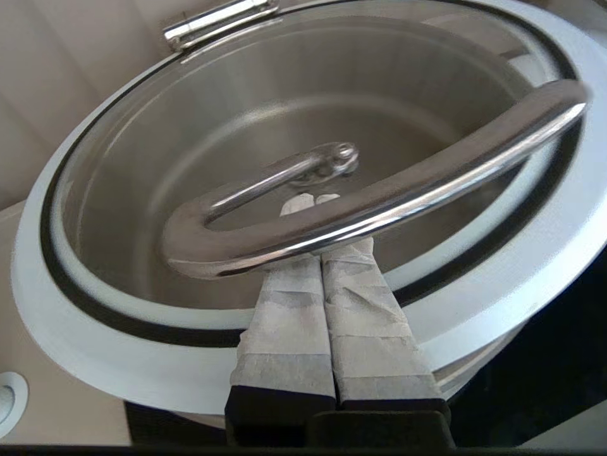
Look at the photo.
Q: Would you say point 19,52 or point 46,141 is farther from the camera? Reply in plain English.
A: Point 46,141 sits farther back.
Q: Which is nearer to us in this shot, point 62,80 or point 564,380? Reply in plain English.
A: point 564,380
Q: i need the depth for point 277,54
(Unit: mm) Reply in plain English.
A: Estimated at 357 mm.
